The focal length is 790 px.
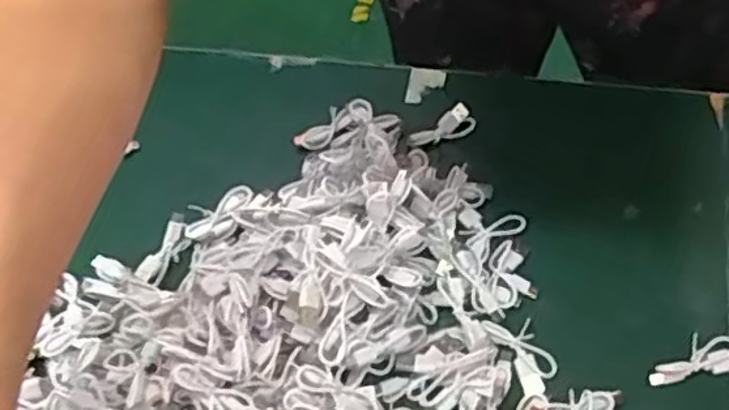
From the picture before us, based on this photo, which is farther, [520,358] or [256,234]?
[256,234]

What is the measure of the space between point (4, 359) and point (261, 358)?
6.10 inches

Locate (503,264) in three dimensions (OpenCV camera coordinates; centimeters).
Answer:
(10.0, 4.1, 54.7)

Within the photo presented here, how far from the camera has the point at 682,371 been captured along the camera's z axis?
490 mm

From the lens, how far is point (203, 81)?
2.337 ft

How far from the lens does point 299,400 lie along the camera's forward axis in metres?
0.483

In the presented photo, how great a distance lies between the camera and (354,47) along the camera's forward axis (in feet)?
6.179

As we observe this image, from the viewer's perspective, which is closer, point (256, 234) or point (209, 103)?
point (256, 234)

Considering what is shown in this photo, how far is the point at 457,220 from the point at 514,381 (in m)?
0.129

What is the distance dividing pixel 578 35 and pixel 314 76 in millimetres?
263

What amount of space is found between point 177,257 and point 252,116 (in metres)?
0.155

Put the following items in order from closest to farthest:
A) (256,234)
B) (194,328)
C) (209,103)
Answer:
1. (194,328)
2. (256,234)
3. (209,103)

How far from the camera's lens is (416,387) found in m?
0.511

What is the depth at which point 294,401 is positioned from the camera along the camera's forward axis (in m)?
0.483

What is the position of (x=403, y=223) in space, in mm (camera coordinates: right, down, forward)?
(28, 12, 530)

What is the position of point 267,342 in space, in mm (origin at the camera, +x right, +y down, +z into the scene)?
(-59, 86, 507)

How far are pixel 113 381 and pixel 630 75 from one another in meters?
0.514

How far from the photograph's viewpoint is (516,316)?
1.740 ft

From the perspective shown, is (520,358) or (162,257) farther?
(162,257)

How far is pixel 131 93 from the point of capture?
430mm

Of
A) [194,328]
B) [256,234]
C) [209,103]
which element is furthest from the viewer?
[209,103]

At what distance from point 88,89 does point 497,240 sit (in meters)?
0.294

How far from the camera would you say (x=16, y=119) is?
394 mm
